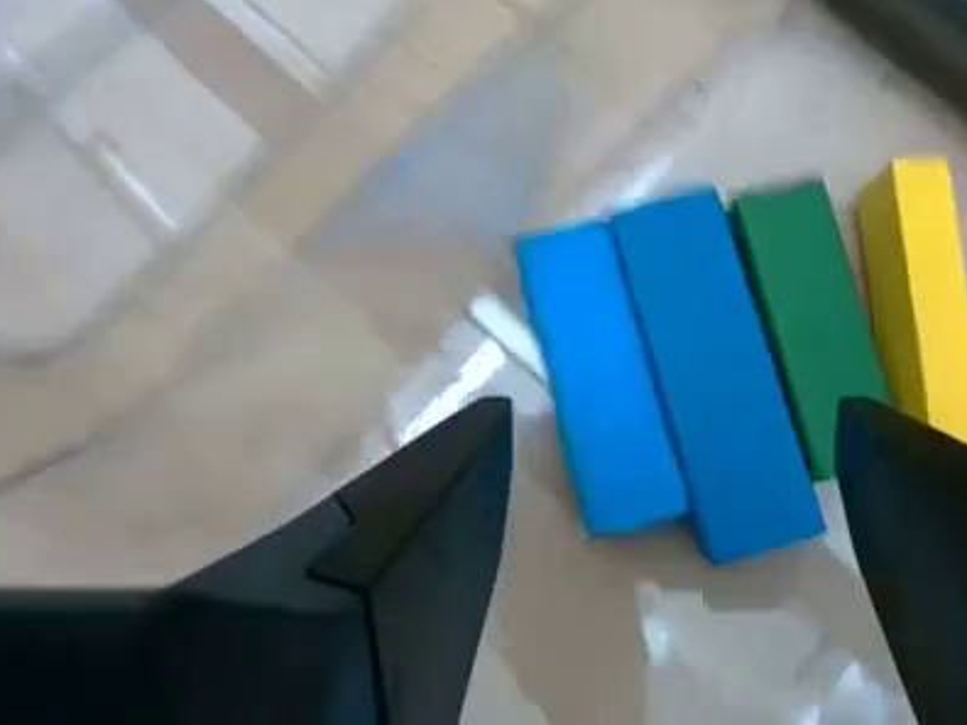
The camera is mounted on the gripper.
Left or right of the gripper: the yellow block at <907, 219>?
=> Right
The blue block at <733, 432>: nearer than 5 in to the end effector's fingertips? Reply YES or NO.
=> YES
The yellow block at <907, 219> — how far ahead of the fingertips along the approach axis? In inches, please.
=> 3.9 in
